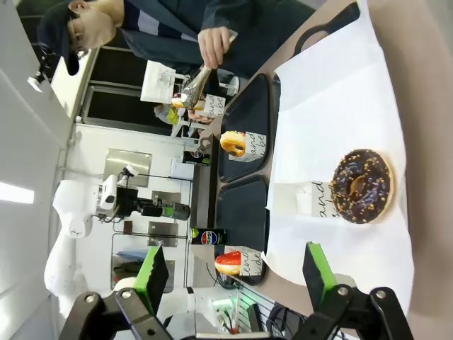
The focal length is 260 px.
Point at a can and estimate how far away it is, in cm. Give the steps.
Pixel: (202, 236)
Endpoints: (190, 235), (226, 237)
Apparent span = √((226 − 190)² + (237 − 235)²) = 36 px
True span ≈ 10.6 cm
Depth = focal length × true span ÷ apparent span = 260 × 10.6 ÷ 36 = 76.6 cm
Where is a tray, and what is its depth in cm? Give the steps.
Pixel: (243, 214)
Endpoints: (242, 180), (242, 245)
Apparent span = 245 − 180 = 65 px
True span ≈ 17.3 cm
Depth = focal length × true span ÷ apparent span = 260 × 17.3 ÷ 65 = 69.2 cm
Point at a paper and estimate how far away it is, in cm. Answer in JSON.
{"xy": [338, 109], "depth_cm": 35.2}
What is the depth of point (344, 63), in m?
0.34
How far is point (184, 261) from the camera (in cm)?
344.4
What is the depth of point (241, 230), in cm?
66.5
